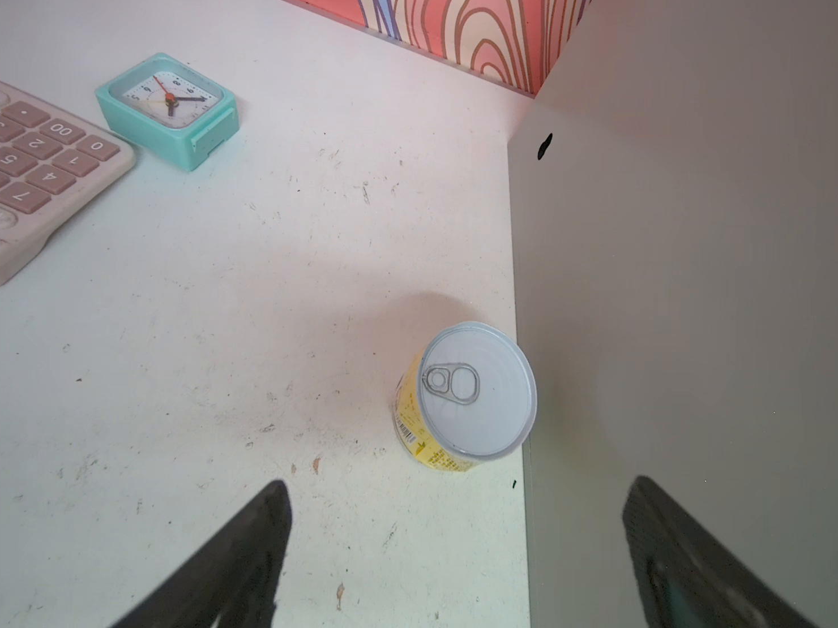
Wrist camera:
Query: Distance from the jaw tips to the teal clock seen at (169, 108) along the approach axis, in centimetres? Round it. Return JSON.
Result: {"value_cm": 23}
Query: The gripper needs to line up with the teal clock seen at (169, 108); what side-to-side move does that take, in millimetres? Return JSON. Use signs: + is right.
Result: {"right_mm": -198}
